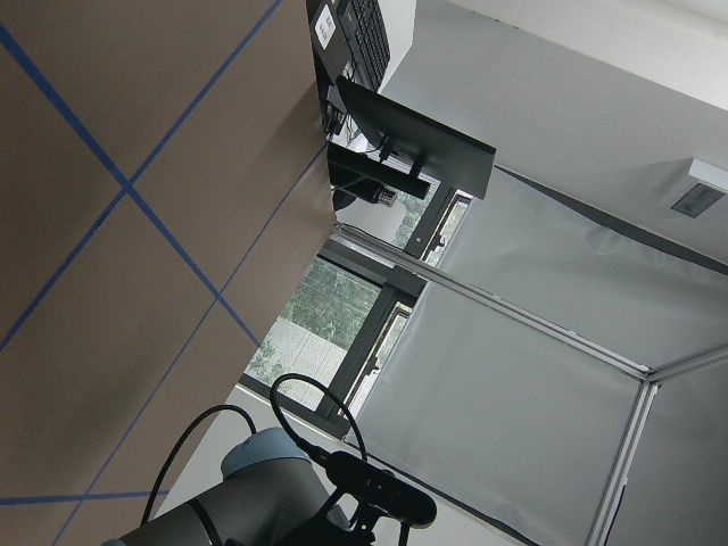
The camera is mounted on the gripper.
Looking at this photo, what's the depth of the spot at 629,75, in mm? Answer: About 2140 mm.
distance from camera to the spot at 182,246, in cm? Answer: About 79.3 cm.
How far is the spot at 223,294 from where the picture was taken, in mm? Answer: About 1011 mm.
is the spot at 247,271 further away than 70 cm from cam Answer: Yes.
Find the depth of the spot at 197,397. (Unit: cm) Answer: About 113.6 cm.
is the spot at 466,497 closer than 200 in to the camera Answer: Yes.
